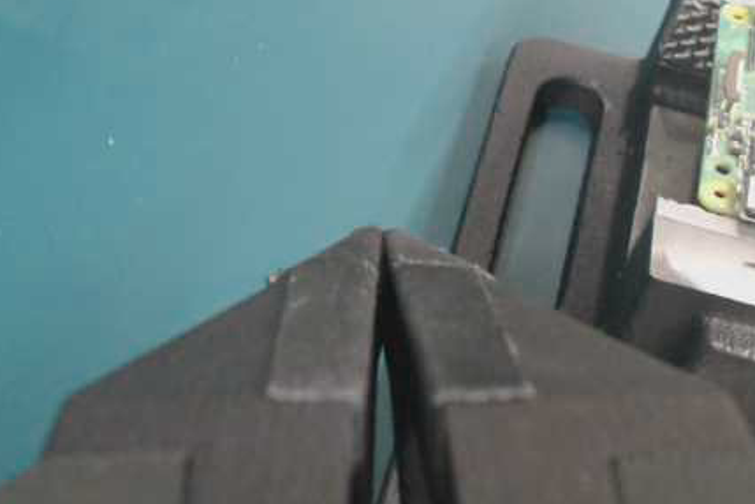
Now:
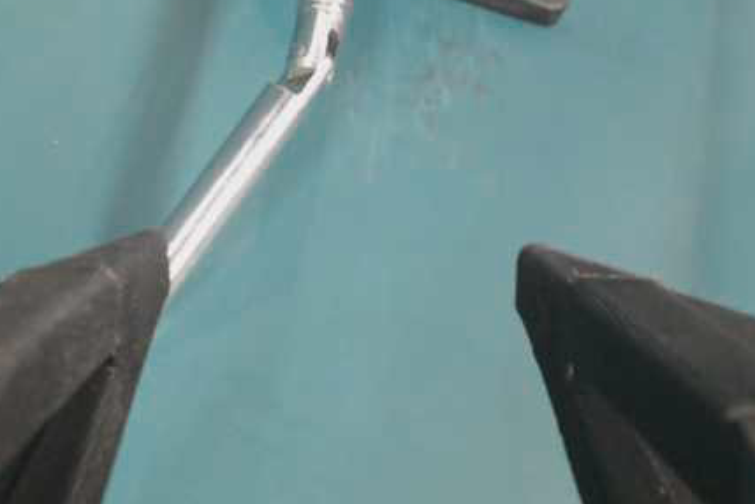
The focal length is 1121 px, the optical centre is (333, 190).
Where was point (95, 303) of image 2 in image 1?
on the gripper
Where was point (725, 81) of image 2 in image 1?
out of view
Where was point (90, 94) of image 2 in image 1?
out of view
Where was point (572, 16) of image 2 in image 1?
out of view
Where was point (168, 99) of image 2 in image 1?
out of view
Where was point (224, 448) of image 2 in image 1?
out of view
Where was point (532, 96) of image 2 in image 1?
out of view
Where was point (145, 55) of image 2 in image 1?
out of view
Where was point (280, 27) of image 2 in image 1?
out of view
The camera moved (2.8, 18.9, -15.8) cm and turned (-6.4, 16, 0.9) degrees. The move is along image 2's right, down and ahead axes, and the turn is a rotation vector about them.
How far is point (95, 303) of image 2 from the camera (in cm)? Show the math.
In image 1: it moves with the camera, so can't triangulate
Depth ≈ 12.8 cm
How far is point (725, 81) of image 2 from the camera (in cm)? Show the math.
In image 1: out of view, so can't triangulate
Depth ≈ 37.8 cm
